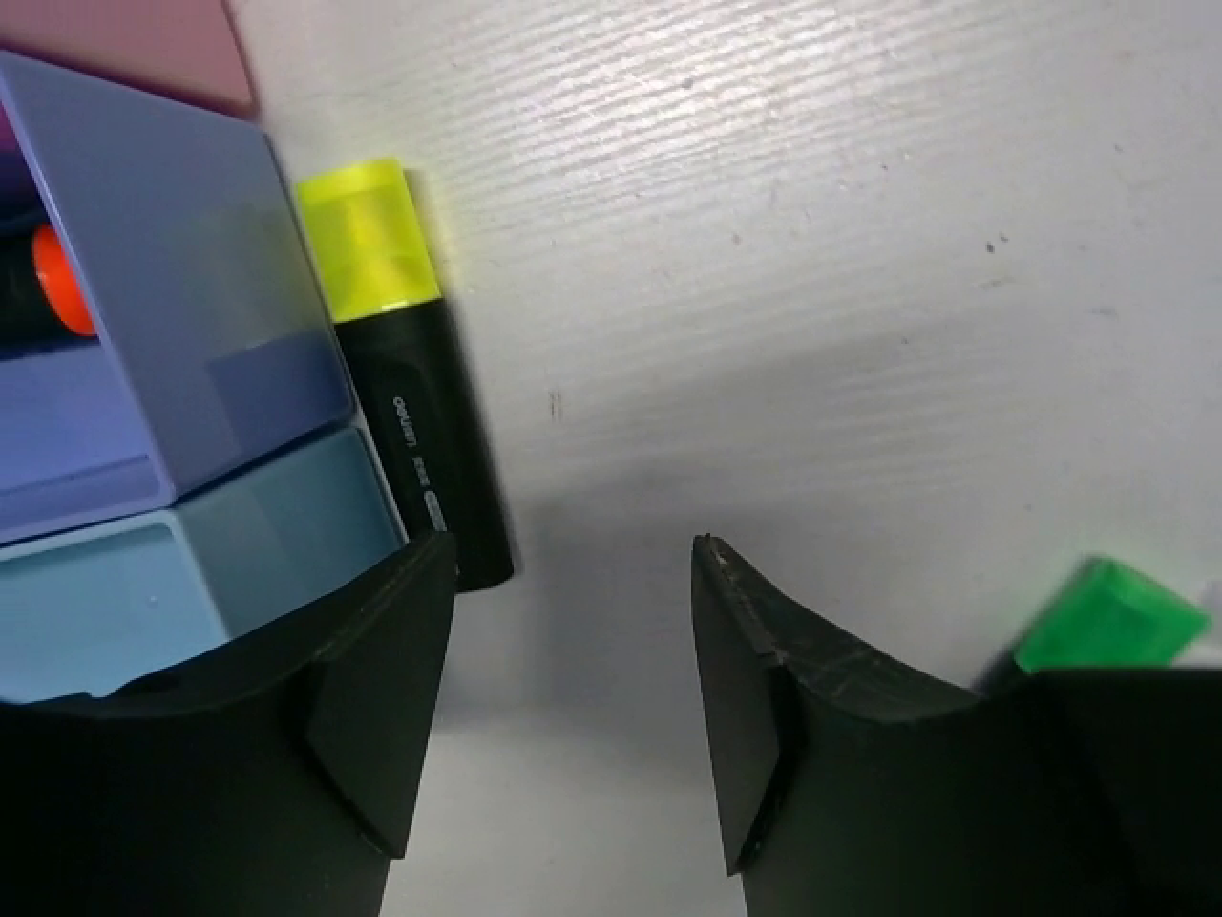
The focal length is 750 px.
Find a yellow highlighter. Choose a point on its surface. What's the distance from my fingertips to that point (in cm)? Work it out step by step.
Where the fingertips would meet: at (569, 550), depth: about 14.9 cm
Yellow highlighter: at (358, 214), depth: about 16.6 cm
Forward = object depth - fingertip depth = 16.6 - 14.9 = 1.7 cm
Right of the fingertips: about -4.8 cm
Down from the fingertips: about -7.2 cm
Distance = sqrt(forward^2 + right^2 + down^2) = sqrt(1.7^2 + (-4.8)^2 + (-7.2)^2) = 8.8 cm
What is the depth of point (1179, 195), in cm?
15.4
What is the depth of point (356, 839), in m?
0.092
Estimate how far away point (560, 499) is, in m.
0.193
